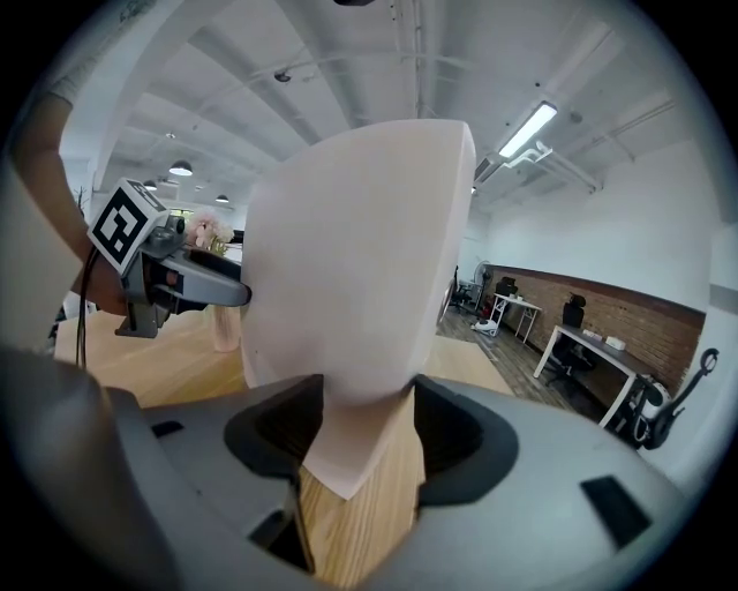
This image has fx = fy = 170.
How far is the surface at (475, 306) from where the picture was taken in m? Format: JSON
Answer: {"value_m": 4.63}
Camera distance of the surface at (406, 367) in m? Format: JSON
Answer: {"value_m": 0.07}
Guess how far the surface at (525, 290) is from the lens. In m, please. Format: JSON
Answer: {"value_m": 2.92}
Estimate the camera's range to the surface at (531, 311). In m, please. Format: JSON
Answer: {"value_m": 2.67}
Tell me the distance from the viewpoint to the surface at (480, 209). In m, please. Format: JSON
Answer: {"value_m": 4.81}
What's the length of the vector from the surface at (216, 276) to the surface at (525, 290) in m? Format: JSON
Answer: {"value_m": 4.40}
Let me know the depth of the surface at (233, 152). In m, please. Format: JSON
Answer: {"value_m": 3.50}
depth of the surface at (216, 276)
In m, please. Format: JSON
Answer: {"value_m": 0.14}
